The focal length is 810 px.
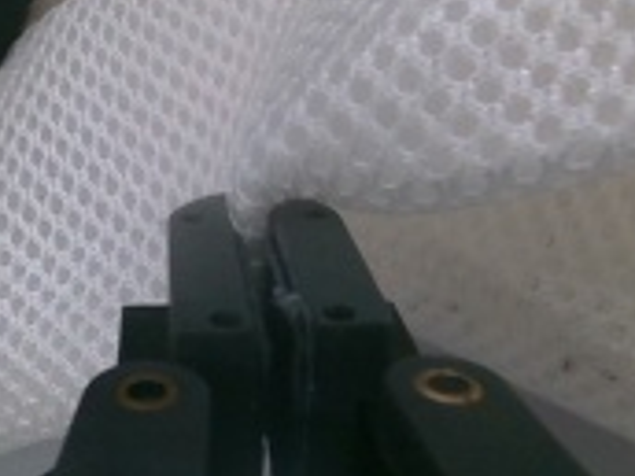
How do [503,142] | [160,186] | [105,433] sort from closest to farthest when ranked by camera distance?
[105,433] < [503,142] < [160,186]

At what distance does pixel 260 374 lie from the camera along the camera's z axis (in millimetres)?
79

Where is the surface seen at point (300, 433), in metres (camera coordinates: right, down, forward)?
(-0.002, 0.019, 0.081)

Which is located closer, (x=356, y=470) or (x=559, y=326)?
(x=356, y=470)

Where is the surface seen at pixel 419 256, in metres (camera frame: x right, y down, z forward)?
(0.017, 0.003, 0.151)

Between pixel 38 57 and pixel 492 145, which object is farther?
pixel 38 57

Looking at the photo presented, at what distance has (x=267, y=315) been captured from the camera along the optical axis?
0.091 metres

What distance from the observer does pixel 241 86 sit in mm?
131

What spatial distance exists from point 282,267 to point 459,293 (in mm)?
65

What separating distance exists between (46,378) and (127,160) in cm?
4.4

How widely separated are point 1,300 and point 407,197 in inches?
3.37

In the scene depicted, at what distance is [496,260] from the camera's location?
0.149m

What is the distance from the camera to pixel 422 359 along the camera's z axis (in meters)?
0.077

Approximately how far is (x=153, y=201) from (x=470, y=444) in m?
0.084

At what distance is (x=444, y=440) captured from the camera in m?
0.066

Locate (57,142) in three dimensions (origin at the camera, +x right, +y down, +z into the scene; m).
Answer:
(-0.049, -0.018, 0.145)

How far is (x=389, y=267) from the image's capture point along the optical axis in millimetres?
152

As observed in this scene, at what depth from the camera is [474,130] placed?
0.099 meters

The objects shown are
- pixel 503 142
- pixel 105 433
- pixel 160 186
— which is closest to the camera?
pixel 105 433

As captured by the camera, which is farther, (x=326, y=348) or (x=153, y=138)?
(x=153, y=138)

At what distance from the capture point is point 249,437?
0.080 metres

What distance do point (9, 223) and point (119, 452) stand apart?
101 mm
